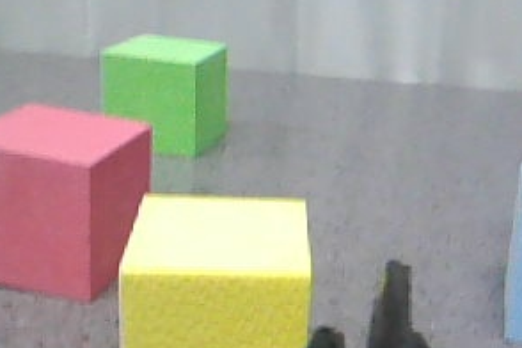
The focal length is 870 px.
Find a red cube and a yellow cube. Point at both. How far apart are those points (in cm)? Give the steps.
Red cube: at (52, 180), depth ≈ 35.2 cm
Yellow cube: at (215, 274), depth ≈ 27.2 cm
Difference in the image plane ≈ 8.6 cm
Depth difference = 35.2 − 27.2 = 8.0 cm
Distance = √(difference in the image plane² + depth difference²) = √(8.6² + 8.0²) = 11.7 cm
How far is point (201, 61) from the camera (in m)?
0.54
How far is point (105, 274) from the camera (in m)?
0.38
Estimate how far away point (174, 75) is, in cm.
53.1
